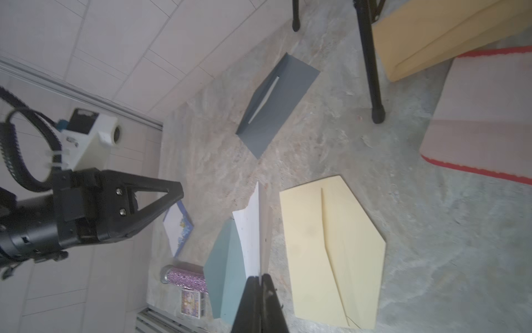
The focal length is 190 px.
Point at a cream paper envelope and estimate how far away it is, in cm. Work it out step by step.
Location: (335, 242)
Endpoints: (288, 260), (385, 248)
Size in pixels = √((385 - 288)² + (260 - 248)²) = 98 px
Physical size ≈ 16.6 cm
Depth = focal length × physical size / size in pixels = 190 × 16.6 / 98 = 32.2 cm
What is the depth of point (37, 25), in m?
0.458
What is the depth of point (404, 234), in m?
0.265
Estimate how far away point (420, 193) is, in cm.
26.2
